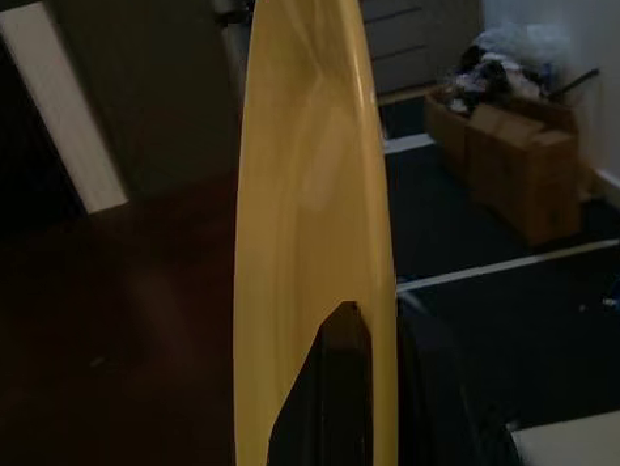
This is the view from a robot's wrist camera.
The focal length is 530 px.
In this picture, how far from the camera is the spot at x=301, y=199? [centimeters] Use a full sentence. From the lens, the spot at x=301, y=199 is about 18.0 centimetres away.
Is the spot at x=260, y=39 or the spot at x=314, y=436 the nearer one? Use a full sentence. Of the spot at x=260, y=39 and the spot at x=314, y=436, the one in front from the camera's view is the spot at x=314, y=436.
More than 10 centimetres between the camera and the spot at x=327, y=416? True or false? false
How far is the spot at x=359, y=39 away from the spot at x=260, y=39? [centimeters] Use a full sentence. Taking depth into account, the spot at x=359, y=39 and the spot at x=260, y=39 are 10.9 centimetres apart.
